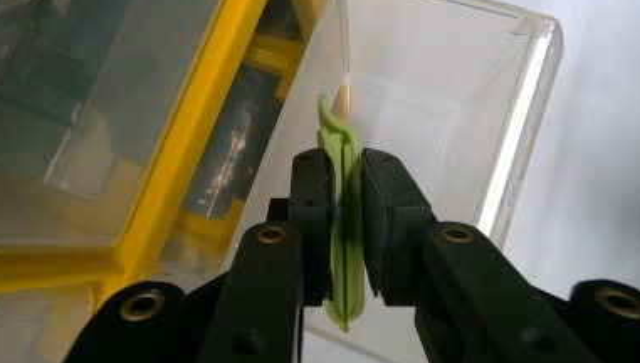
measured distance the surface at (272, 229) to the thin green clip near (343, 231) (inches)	1
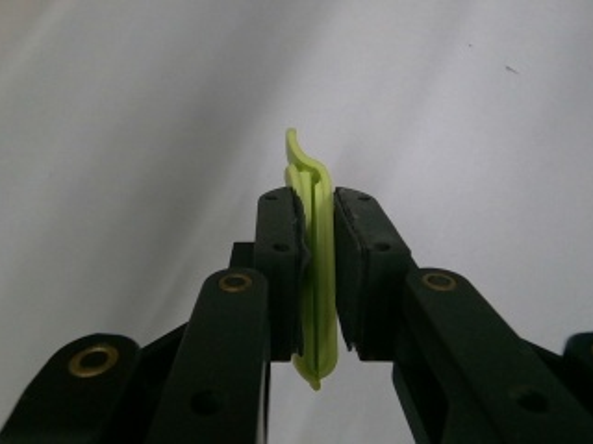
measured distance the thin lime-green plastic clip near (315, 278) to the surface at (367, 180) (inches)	3
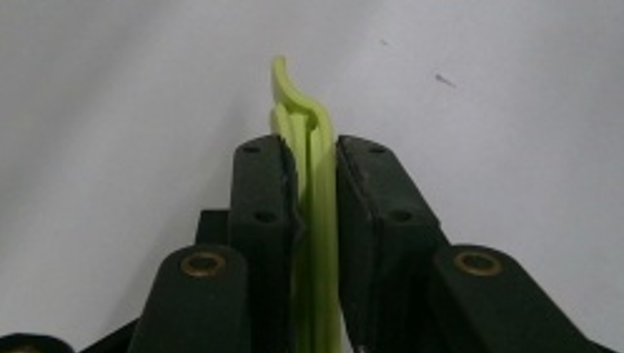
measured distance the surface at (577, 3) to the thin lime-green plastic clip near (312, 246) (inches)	5
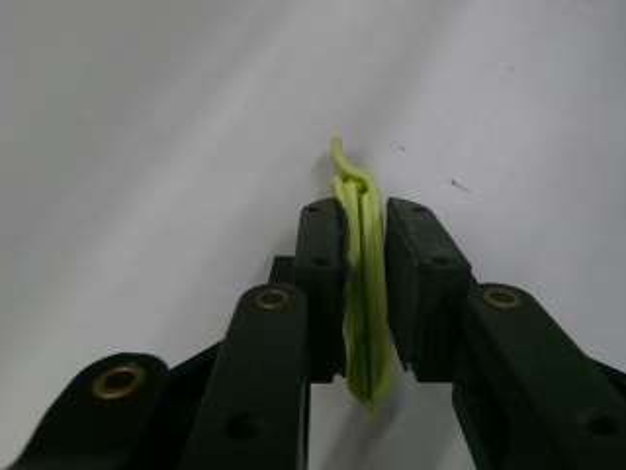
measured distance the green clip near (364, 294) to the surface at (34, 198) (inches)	4
